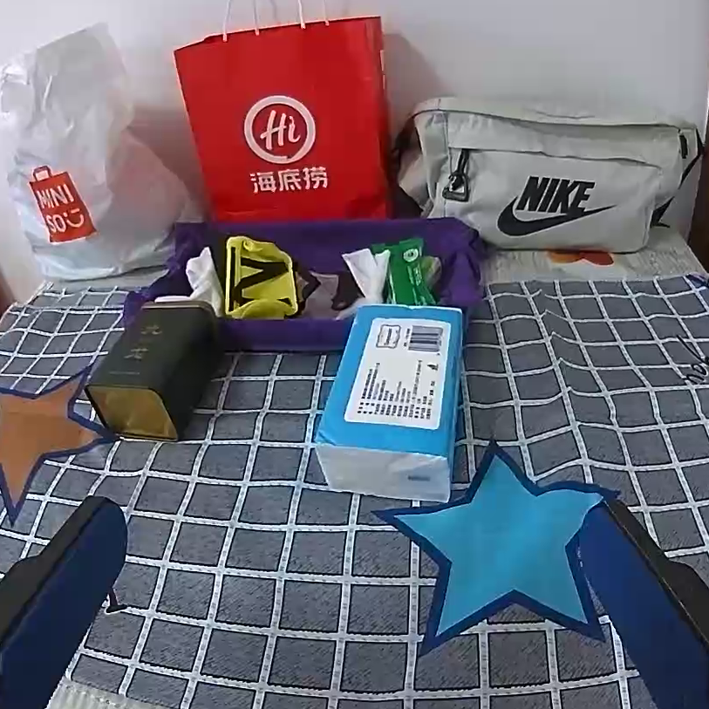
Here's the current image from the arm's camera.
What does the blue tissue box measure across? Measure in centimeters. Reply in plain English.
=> The blue tissue box is roughly 9.0cm across.
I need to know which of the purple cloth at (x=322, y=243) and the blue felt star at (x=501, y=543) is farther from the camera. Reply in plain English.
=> Of the purple cloth at (x=322, y=243) and the blue felt star at (x=501, y=543), the one with the larger depth is the purple cloth.
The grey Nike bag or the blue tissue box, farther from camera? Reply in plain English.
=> Seen from the camera, of the grey Nike bag and the blue tissue box the further one is the grey Nike bag.
